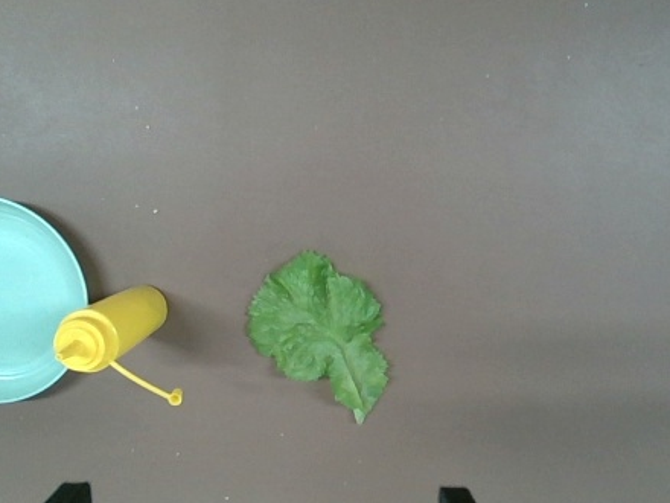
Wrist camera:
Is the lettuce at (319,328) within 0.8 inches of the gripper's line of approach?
no
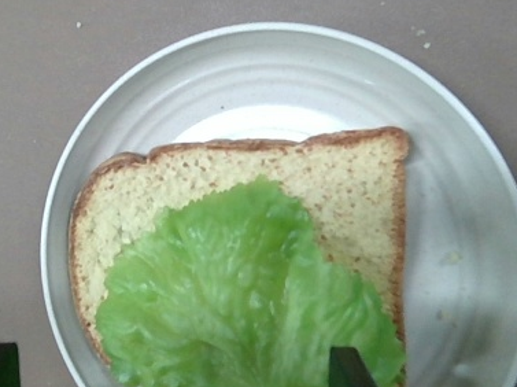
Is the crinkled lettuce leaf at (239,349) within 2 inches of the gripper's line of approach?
yes
